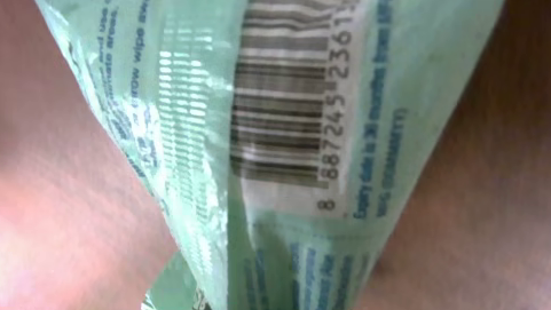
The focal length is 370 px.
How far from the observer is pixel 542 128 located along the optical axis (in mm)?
75

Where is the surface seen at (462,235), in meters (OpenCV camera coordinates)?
(0.046, 0.020, 0.091)

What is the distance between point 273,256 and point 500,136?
5.6cm

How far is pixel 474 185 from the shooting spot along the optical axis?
0.281ft

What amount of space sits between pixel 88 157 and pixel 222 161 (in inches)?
5.68

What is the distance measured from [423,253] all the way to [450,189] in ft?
0.067

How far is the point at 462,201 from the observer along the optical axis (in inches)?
3.49

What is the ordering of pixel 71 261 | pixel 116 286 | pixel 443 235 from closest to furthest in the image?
1. pixel 443 235
2. pixel 116 286
3. pixel 71 261

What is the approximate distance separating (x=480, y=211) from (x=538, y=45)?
0.038 m

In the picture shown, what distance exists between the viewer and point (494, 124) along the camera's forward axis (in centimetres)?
8.0

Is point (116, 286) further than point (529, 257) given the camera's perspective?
Yes

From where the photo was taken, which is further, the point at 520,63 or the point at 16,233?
the point at 16,233

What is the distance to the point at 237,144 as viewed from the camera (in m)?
0.061

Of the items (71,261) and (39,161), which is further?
(71,261)

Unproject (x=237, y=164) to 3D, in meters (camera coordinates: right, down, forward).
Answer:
(-0.006, 0.002, 0.061)

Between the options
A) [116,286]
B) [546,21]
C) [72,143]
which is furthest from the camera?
[116,286]

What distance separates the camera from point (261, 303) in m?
0.062

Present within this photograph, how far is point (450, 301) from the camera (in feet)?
0.322

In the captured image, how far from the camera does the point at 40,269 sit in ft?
0.906

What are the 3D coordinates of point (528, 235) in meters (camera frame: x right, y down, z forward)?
(0.056, 0.018, 0.083)

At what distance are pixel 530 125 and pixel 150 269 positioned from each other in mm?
168

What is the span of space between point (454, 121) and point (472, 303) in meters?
0.048

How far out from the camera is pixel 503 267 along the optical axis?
0.088 meters
